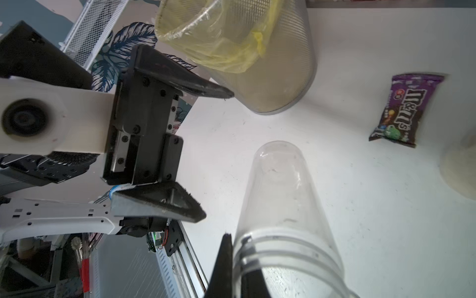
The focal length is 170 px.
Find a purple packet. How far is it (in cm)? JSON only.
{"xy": [404, 109], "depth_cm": 26.8}
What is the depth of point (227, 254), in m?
0.08
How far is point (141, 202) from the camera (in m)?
0.14
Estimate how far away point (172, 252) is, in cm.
48.5
